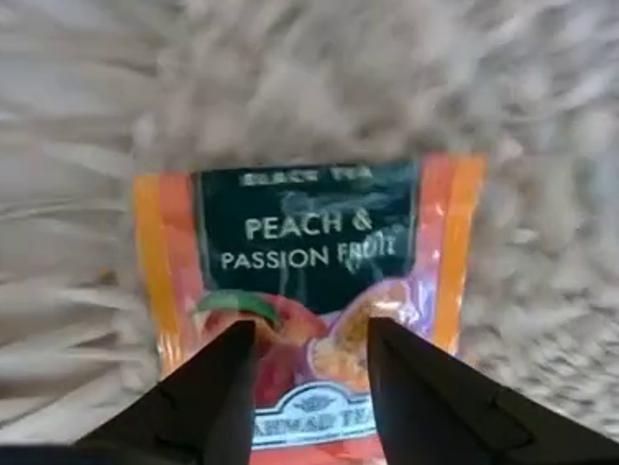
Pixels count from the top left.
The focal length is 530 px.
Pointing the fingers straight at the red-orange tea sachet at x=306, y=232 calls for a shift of 0.3 cm to the left and 2.5 cm up.
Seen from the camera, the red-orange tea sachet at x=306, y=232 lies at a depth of 10.0 cm.
